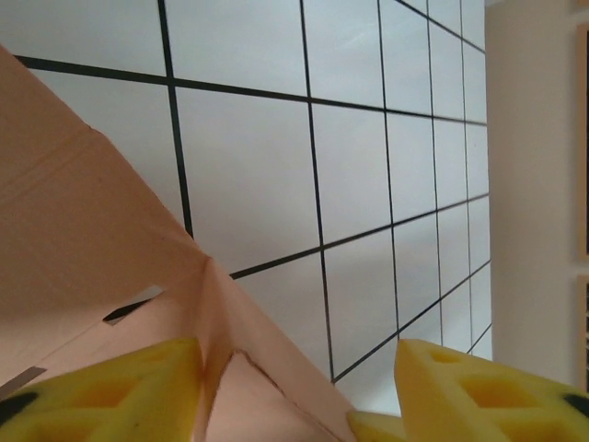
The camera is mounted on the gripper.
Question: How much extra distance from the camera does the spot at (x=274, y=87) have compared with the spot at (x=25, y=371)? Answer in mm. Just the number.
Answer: 98

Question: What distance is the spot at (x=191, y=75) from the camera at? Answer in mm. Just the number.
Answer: 178

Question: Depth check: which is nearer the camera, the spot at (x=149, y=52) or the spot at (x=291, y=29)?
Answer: spot at (x=149, y=52)

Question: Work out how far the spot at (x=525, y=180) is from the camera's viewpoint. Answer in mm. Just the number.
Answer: 540

